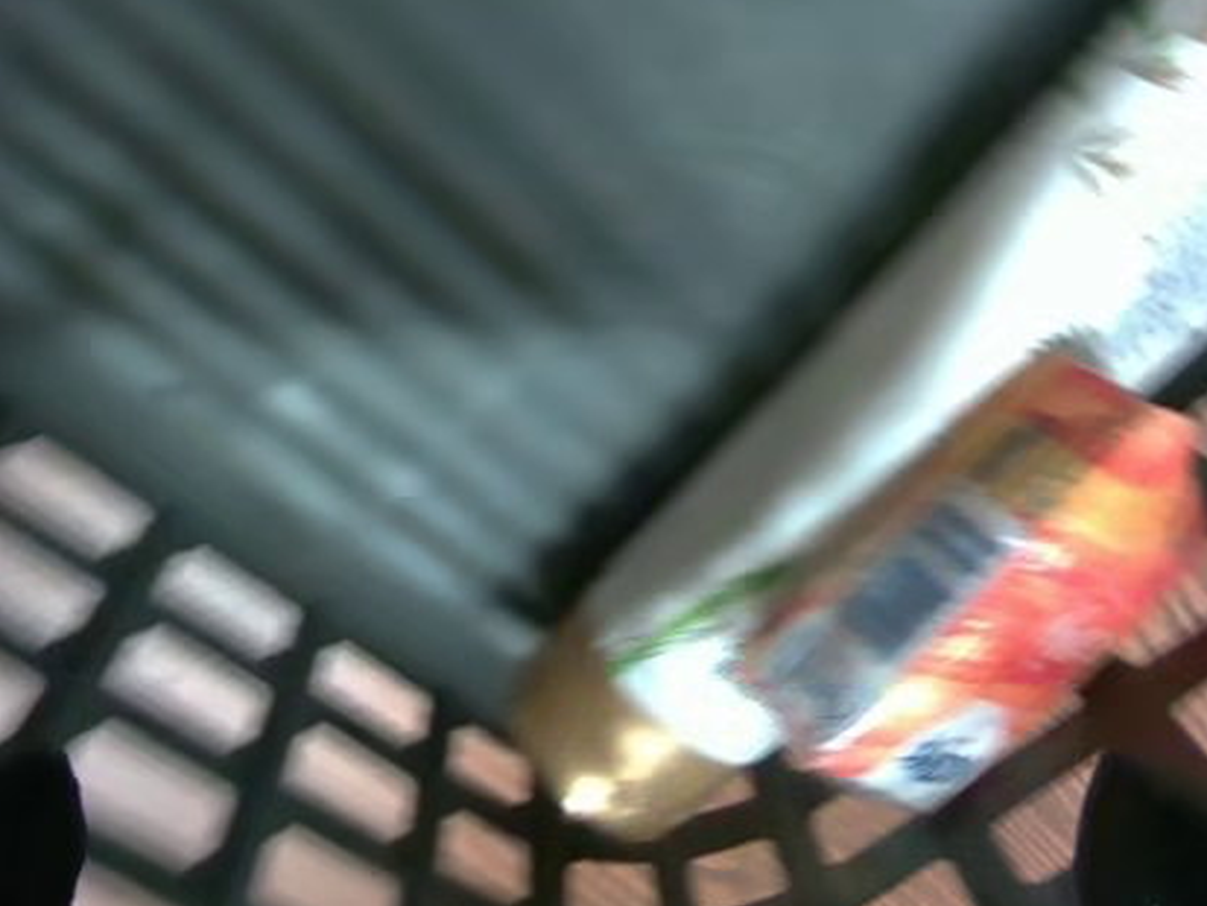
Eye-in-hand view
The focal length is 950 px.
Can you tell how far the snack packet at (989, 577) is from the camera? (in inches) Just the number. 5.5
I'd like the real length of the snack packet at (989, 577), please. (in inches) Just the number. 2.9
